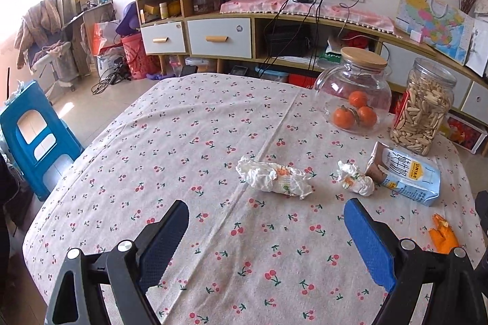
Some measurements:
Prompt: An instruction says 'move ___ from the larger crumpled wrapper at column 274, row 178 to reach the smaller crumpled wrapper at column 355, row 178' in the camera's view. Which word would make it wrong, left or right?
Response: left

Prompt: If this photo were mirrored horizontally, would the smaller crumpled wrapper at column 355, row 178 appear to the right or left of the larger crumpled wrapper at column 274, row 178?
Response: left

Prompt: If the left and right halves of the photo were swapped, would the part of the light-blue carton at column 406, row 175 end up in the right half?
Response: no

